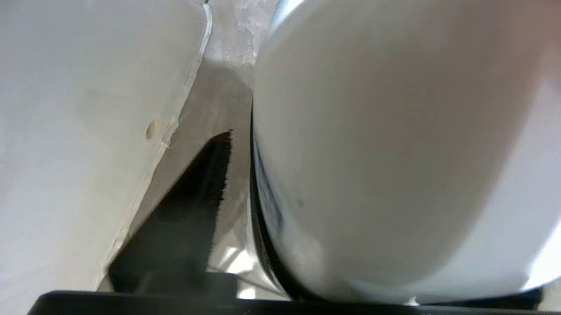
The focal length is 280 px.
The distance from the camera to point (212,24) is 33.2 cm.
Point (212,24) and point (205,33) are 1.8 cm apart.
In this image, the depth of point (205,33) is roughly 32.4 cm.
